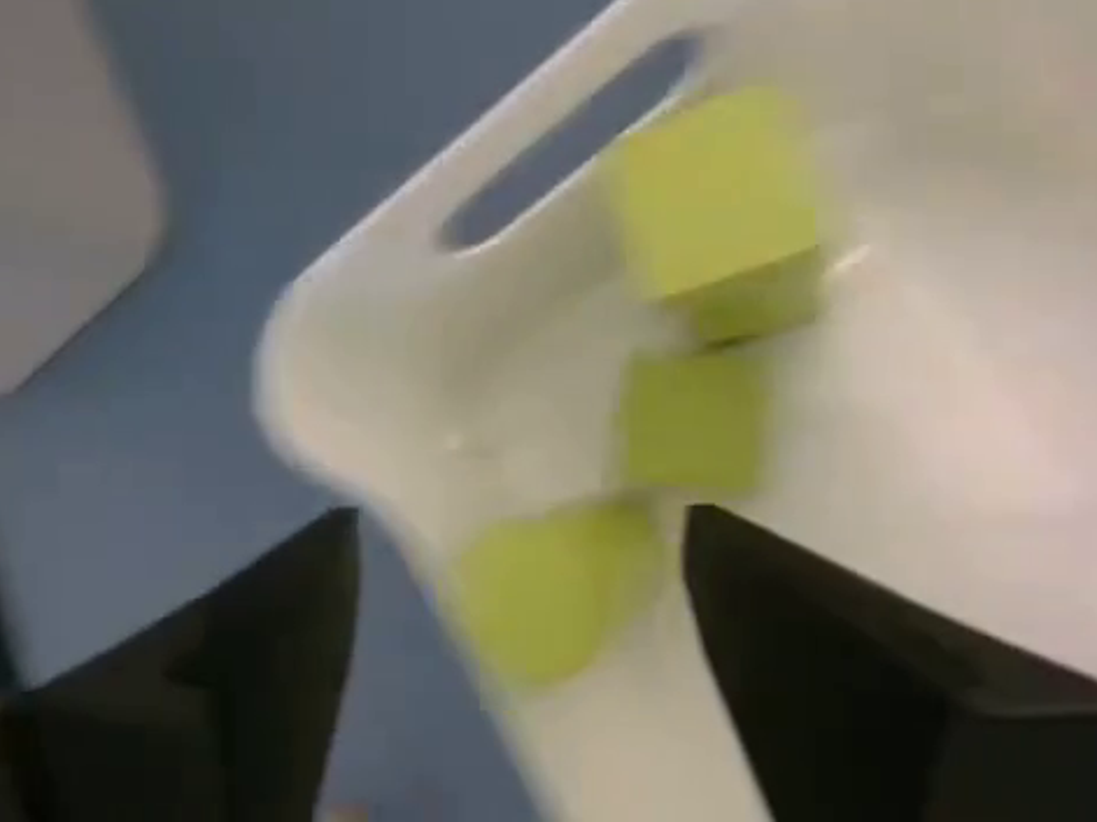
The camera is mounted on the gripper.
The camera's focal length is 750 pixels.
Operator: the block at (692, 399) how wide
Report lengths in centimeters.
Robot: roughly 3.0 centimeters
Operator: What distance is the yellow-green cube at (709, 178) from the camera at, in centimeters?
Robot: Approximately 12.1 centimeters.
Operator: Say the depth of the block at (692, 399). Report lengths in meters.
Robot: 0.162 meters from the camera.
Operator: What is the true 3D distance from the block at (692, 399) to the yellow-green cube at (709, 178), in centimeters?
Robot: Roughly 5.5 centimeters.
